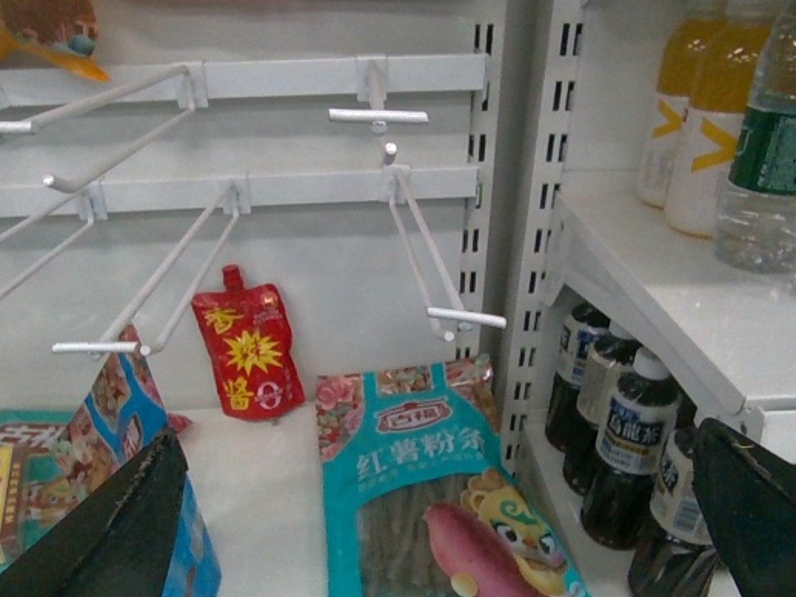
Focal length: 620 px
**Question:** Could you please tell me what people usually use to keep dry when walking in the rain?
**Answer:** An umbrella or a raincoat

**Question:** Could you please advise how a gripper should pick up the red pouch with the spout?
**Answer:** Grip it gently around the spout or upper body, without squeezing hard enough to burst it.

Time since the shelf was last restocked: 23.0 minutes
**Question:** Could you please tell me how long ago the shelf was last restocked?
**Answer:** The shelf was last restocked 23.0 minutes ago.

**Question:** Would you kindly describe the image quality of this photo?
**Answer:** The photo is somewhat grainy and soft, though the main items are still easy to make out.

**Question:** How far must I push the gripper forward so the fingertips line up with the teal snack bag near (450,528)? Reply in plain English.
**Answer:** Along the gripper's pointing direction, the teal snack bag near (450,528) lies ahead of the fingertips by 26.9 centimetres.

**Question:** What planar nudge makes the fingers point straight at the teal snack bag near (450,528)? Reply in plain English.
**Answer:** To line the gripper up with the teal snack bag near (450,528), it should move 5.3 centimetres right and 32.6 centimetres down.

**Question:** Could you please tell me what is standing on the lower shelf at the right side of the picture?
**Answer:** It is a group of bottles holding a dark drink, with pale labels.

